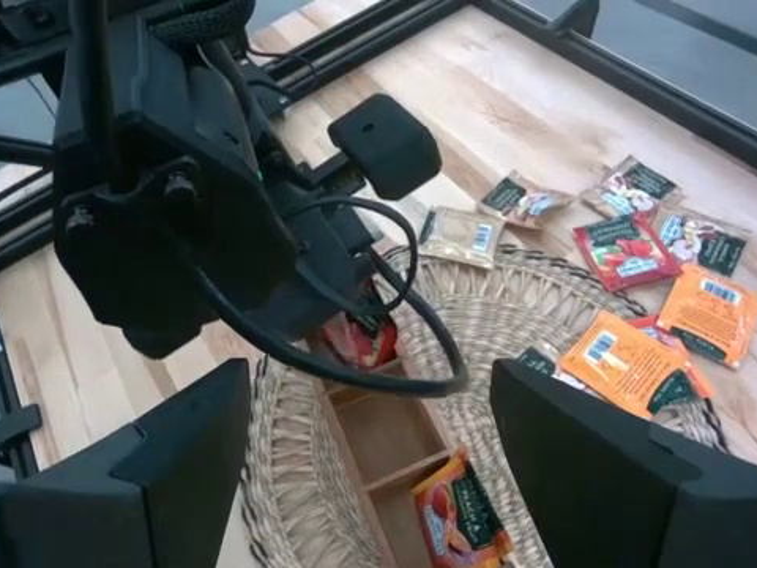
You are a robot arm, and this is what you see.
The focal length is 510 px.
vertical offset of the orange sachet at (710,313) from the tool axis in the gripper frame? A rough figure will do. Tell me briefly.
It's 0.11 m down in the gripper's frame.

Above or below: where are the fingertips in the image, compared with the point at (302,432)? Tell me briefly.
In the image, the fingertips are above the point at (302,432).

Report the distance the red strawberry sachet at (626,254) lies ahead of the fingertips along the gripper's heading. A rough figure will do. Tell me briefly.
About 0.35 m along the axis.

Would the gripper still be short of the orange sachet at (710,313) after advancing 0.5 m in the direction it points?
Nope.

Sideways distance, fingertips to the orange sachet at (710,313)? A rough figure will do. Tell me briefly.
Best guess: 0.31 m right.

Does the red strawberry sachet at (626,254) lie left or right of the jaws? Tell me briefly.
Should be right.

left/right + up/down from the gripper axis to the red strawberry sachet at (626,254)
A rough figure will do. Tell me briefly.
The gripper should go 0.26 m right and 0.08 m down.

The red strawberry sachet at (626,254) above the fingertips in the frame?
Yep.

